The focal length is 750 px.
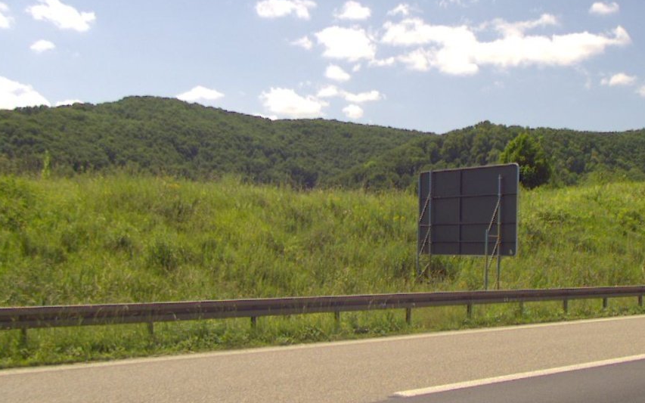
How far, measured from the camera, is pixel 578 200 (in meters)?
33.9

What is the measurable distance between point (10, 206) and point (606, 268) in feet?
65.1

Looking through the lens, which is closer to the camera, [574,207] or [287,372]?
[287,372]

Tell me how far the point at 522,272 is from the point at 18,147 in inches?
591

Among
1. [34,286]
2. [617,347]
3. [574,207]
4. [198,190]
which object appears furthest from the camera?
[574,207]

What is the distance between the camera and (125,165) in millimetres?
19511

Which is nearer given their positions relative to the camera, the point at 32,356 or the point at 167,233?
the point at 32,356

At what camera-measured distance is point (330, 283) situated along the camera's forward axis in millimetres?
19028

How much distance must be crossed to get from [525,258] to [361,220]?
248 inches

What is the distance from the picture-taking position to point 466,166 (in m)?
21.3

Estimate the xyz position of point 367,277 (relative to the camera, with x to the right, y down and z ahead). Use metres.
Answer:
(1.24, 1.96, 20.04)

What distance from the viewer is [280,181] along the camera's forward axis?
2250 centimetres

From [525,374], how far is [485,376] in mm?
545

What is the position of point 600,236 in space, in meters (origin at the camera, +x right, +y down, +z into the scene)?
(11.11, 1.35, 29.59)

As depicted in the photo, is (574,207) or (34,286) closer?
(34,286)

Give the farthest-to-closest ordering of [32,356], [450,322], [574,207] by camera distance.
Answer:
[574,207]
[450,322]
[32,356]

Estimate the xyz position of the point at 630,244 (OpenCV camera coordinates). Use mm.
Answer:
(12502, 1672, 29983)

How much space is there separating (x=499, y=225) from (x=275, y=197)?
661 cm

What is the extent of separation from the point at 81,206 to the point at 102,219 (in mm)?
641

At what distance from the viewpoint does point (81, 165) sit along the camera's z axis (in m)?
20.6

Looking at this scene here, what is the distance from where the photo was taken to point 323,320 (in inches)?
559

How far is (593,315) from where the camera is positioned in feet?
63.5

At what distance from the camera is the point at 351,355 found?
11.4 m
